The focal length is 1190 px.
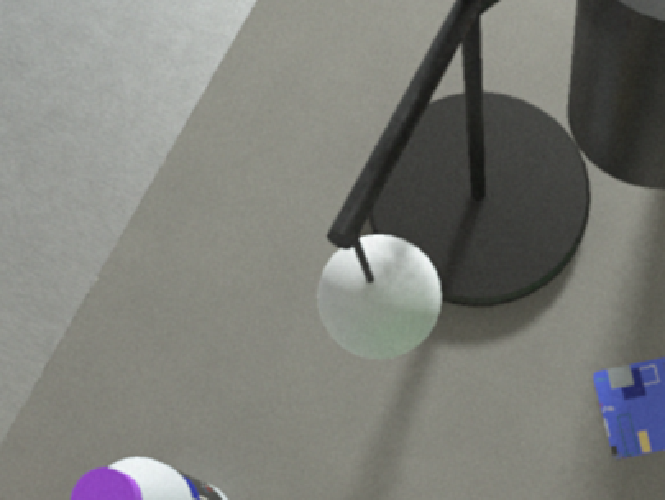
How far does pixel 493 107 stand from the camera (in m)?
0.75

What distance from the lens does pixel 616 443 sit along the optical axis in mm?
695

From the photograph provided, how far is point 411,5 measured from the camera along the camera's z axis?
0.80 meters

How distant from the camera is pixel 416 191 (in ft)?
2.44

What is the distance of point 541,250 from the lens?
722mm

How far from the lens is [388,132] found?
1.526 feet

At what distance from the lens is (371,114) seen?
77.9 cm

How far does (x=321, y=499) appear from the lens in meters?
0.71

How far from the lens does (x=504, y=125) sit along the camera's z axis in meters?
0.75
